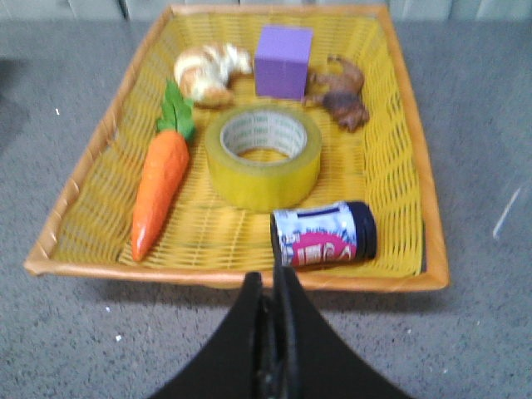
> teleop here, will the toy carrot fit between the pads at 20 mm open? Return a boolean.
False
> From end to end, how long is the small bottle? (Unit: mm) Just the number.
82
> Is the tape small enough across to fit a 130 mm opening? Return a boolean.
True
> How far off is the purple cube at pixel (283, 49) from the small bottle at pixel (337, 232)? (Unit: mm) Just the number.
242
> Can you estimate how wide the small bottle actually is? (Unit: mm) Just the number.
43
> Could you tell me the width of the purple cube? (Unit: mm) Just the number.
60
